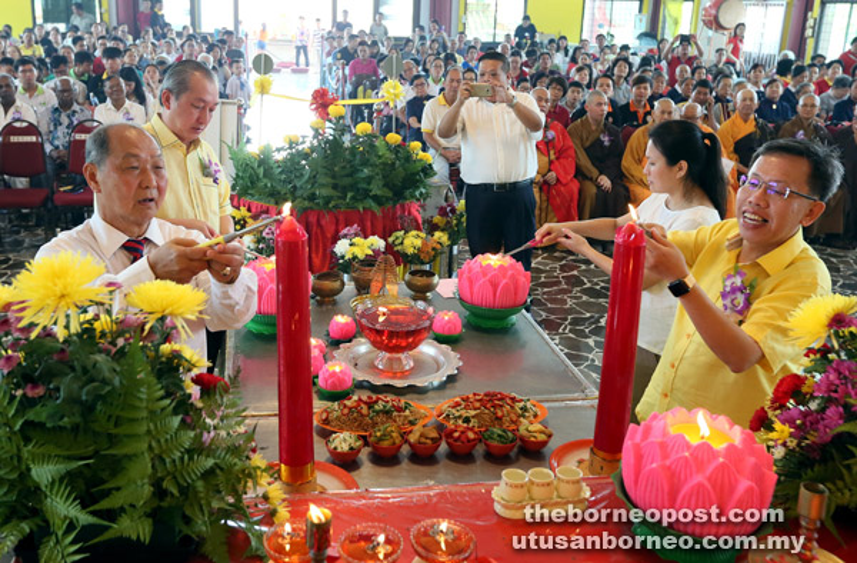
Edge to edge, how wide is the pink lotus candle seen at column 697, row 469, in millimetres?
220 millimetres

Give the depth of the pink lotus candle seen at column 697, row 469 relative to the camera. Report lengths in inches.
62.3 inches

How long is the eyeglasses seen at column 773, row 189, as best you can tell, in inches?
6.0 inches

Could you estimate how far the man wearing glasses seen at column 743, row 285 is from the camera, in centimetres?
228.2 centimetres

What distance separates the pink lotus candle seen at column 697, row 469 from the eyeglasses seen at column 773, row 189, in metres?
0.815 metres

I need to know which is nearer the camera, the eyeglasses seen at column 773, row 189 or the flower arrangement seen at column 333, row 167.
The eyeglasses

